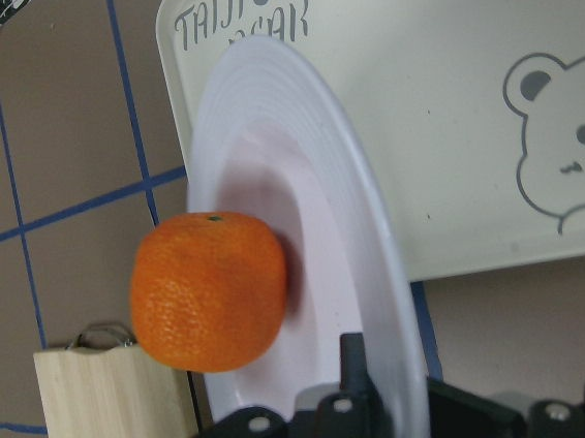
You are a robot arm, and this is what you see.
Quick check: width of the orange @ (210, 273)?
6.5 centimetres
